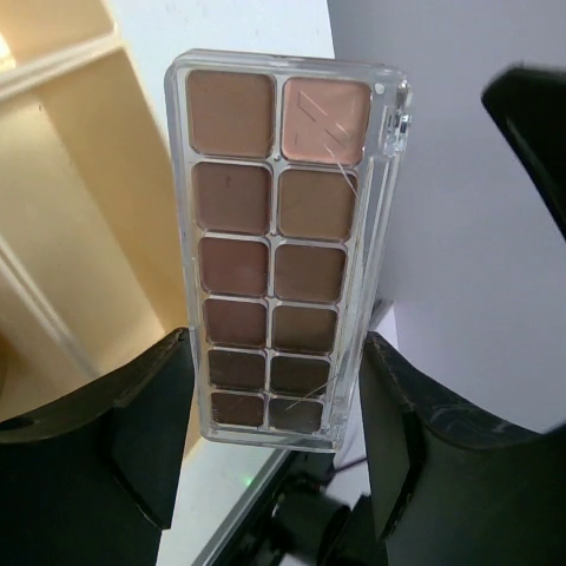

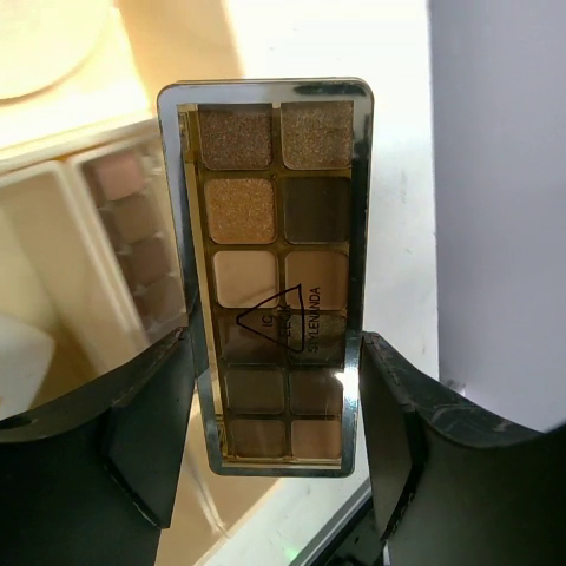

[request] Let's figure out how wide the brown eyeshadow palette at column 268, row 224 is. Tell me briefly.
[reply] Best guess: 51 mm.
